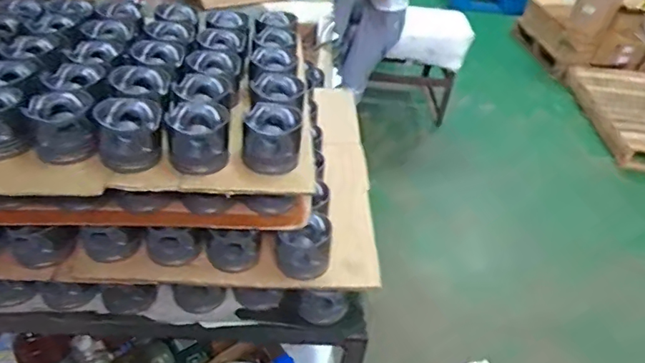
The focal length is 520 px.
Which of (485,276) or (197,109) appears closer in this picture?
(197,109)

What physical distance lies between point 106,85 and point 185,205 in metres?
0.217

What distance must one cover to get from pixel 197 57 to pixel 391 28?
71.39 inches

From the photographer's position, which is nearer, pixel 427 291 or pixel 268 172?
pixel 268 172

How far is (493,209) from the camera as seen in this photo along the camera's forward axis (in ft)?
7.695

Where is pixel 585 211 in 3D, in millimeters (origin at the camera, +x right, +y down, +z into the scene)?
(1188, 137, 2368)

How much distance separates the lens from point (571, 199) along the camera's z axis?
2.431 metres

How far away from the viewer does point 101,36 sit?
94.4 cm

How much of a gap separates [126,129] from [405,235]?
1762 mm

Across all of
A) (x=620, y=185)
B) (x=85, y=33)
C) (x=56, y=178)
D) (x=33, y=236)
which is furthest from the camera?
(x=620, y=185)

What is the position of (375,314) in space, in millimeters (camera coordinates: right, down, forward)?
(228, 568, 2243)

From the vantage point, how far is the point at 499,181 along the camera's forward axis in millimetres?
2536

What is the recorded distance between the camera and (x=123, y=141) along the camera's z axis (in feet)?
2.388

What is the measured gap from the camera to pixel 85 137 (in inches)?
29.61

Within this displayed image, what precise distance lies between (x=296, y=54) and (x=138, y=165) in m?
0.387

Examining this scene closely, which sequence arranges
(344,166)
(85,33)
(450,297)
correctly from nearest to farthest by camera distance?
(85,33) → (344,166) → (450,297)

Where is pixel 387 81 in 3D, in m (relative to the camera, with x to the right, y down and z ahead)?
(0.364, -0.560, 2.918)

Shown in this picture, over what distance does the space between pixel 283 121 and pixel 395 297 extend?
5.337ft

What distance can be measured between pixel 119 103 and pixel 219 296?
343mm

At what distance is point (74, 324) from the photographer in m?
0.825

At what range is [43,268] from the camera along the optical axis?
81.2cm

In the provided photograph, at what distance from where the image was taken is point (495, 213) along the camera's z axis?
7.633 feet

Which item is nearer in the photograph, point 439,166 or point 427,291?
point 427,291
